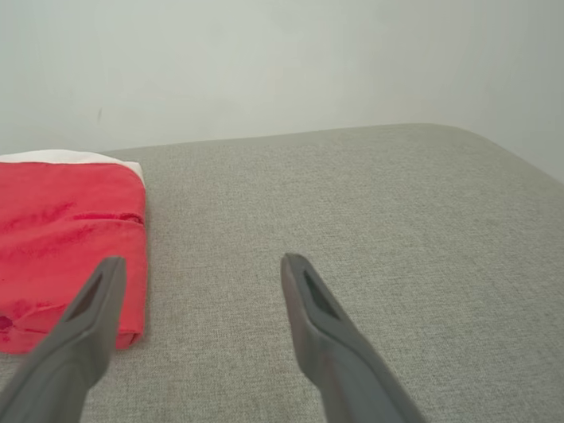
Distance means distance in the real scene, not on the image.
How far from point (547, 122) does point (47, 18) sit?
832mm

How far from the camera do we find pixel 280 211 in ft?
1.050

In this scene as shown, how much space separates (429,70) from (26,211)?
63.4 centimetres

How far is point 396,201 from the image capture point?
0.342 meters

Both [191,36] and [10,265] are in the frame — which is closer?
[10,265]

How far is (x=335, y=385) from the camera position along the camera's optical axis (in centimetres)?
7.4

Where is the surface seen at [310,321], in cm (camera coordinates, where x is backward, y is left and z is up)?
(-8.7, -0.7, -2.5)

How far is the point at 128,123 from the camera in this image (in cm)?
62.0

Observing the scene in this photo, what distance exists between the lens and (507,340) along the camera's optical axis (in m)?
0.225

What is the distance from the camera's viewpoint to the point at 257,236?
0.949 feet

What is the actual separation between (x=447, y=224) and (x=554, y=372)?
0.129 m

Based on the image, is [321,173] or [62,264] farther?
[321,173]

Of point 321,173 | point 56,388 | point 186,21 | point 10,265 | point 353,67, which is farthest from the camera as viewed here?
point 353,67

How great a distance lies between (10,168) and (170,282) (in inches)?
6.33

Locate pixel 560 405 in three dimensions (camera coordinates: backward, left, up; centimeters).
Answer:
(-19.5, -13.4, -9.3)

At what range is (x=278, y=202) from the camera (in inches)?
13.05

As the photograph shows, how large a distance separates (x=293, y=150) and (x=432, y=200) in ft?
0.510

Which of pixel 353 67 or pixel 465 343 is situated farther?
pixel 353 67

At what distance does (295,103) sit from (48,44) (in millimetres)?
383

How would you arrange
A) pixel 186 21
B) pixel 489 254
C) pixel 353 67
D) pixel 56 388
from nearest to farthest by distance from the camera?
pixel 56 388 → pixel 489 254 → pixel 186 21 → pixel 353 67

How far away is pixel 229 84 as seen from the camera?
62.9 centimetres

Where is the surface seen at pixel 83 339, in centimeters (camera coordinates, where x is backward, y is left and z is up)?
(-7.5, 4.1, -2.7)

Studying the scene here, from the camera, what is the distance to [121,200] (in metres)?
0.269
